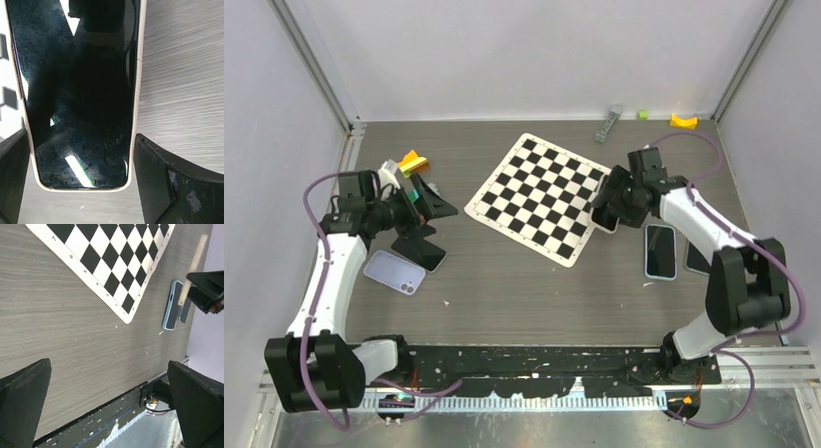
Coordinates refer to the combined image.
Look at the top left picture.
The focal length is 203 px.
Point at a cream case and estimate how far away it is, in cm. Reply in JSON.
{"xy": [79, 93], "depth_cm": 12.7}
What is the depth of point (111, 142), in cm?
14.1
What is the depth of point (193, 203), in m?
0.06
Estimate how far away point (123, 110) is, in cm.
13.1
